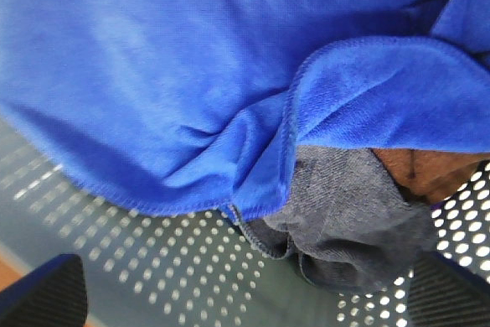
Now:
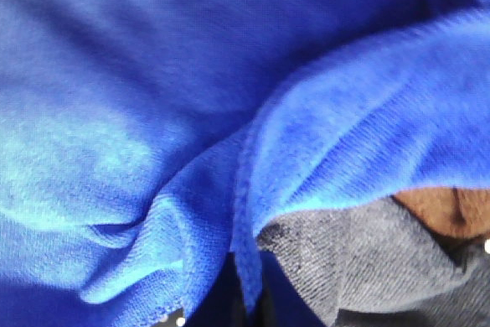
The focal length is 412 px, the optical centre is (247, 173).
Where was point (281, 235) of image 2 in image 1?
[301, 167]
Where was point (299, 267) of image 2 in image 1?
[308, 186]
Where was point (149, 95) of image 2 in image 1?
[250, 53]
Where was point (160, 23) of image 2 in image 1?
[269, 15]
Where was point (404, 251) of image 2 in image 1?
[375, 188]
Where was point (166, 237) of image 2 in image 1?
[234, 141]
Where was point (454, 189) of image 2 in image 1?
[411, 154]
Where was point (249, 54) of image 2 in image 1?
[310, 43]
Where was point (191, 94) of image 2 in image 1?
[273, 59]
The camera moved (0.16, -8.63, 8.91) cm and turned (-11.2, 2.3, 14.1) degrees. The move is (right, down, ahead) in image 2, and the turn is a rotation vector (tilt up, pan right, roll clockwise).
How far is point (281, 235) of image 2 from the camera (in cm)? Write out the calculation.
Same point in image 1: (301, 167)
Lens distortion: small
Corrected for the turn = (301, 167) rotated by (11.2, -2.3, -14.1) degrees = (272, 75)
Disparity in y = 75 - 235 = -160 px
Pixels from centre = 75 - 173 = -98 px
Depth = (focal length × move down - pixels from centre × move ahead) / disparity = (412 × (-8.63) - (-98) × 8.91) / (-160) = (-3555.56 - (-873.18)) / (-160) = -2682.38 / (-160) = 16.8 cm
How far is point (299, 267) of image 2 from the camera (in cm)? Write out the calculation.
Same point in image 1: (308, 186)
Lens distortion: small
Corrected for the turn = (308, 186) rotated by (11.2, -2.3, -14.1) degrees = (284, 92)
Disparity in y = 92 - 267 = -175 px
Pixels from centre = 92 - 173 = -81 px
Depth = (focal length × move down - pixels from centre × move ahead) / disparity = (412 × (-8.63) - (-81) × 8.91) / (-175) = (-3555.56 - (-721.71)) / (-175) = -2833.85 / (-175) = 16.2 cm
